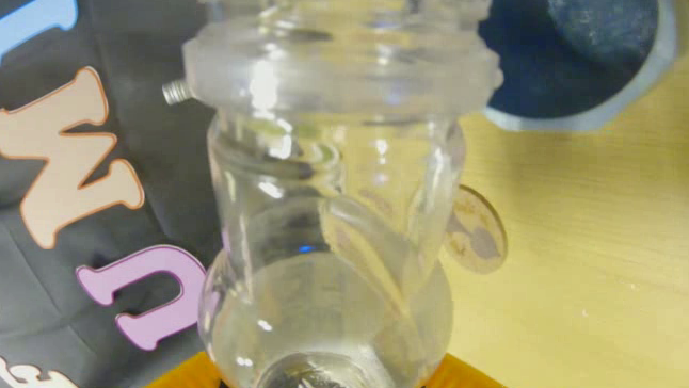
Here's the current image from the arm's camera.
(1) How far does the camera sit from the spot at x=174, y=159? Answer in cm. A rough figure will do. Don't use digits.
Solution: Seventy centimetres.
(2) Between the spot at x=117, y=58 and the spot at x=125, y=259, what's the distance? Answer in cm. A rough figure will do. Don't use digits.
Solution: Fifty-three centimetres.
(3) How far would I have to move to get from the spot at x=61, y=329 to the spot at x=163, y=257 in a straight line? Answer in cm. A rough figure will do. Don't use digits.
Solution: Forty-two centimetres.
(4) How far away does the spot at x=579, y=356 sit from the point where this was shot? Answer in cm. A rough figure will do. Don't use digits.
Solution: Twenty centimetres.
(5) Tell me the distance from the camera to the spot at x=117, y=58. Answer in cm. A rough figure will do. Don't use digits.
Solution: Sixty centimetres.
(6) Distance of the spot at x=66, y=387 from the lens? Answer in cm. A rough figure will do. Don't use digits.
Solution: Sixty-five centimetres.
